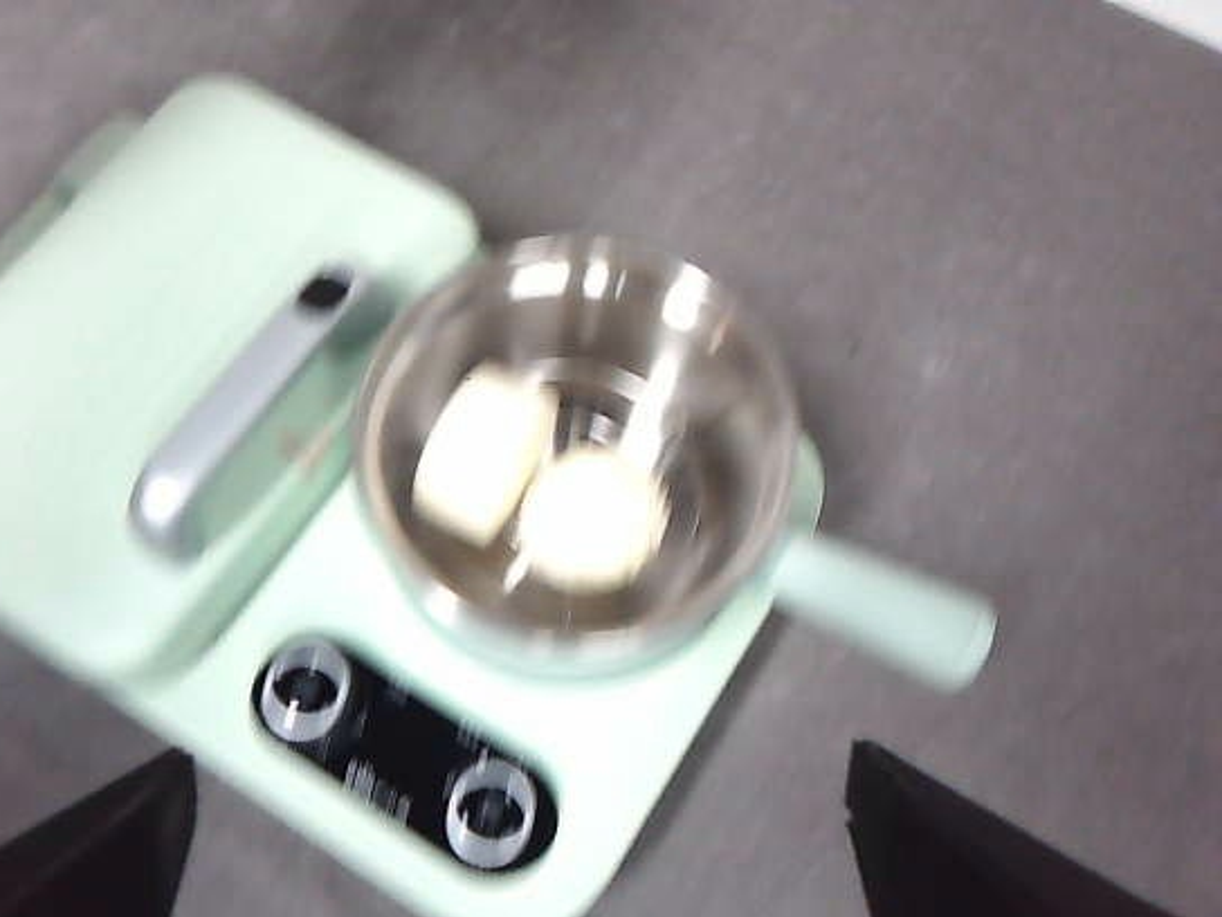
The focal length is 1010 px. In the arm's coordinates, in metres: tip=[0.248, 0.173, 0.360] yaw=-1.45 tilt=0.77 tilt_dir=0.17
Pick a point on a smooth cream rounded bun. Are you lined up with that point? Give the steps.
Smooth cream rounded bun: at (596, 506)
Where the gripper would land if lowered straight down: (552, 903)
Error right in the picture ~ 0.016 m
Error up in the picture ~ 0.130 m
Picture right, in the arm's axes = (cos(yaw), sin(yaw)) = (cos(-1.45), sin(-1.45)) = (0.121, -0.993)
Picture up, in the arm's axes = (-sin(yaw), cos(yaw)) = (0.993, 0.121)
Move = error right * picture right + error up * picture up = 0.016 * (0.121, -0.993) + 0.130 * (0.993, 0.121) = (0.131, 0.000) m
New position = tip + move = (0.248, 0.173) + (0.131, 0.000) = (0.379, 0.173) m
Length of the move = sqrt(0.131**2 + 0.000**2) = 0.131 m
Lined up (within 0.02 m)? 0.131 >= 0.02, so no
